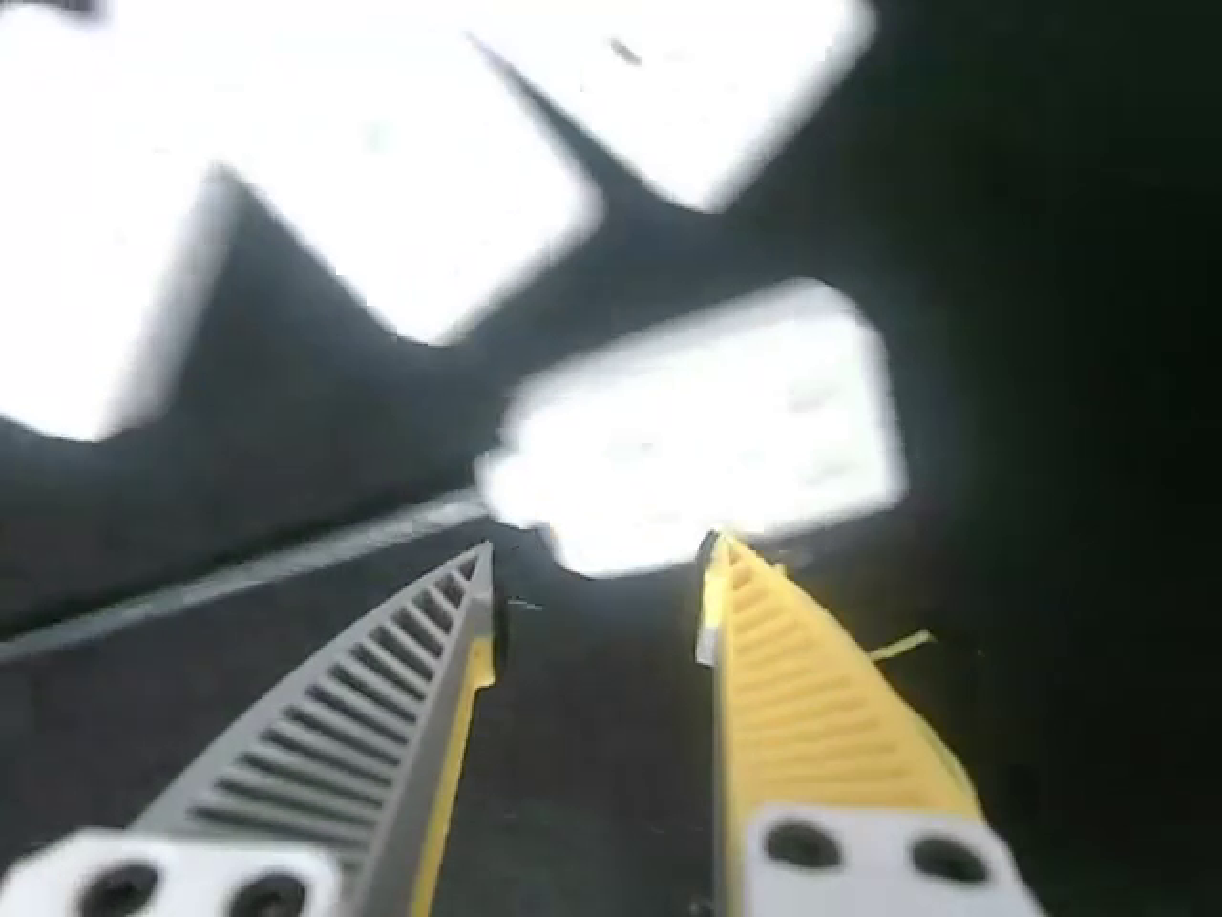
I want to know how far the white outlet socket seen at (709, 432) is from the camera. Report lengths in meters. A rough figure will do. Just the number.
0.14
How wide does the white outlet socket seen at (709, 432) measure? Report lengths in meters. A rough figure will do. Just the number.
0.04
